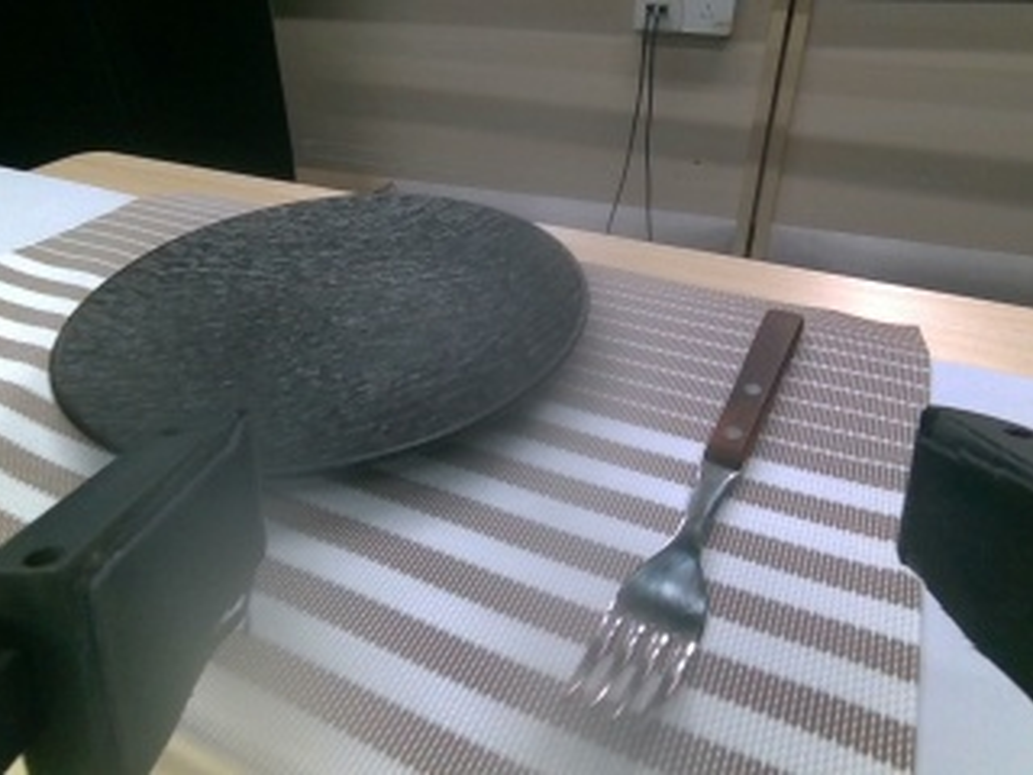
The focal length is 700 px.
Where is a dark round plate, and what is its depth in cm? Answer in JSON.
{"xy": [317, 324], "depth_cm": 29.7}
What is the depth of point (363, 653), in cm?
17.9
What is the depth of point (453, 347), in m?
0.275
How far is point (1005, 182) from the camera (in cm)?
117.4
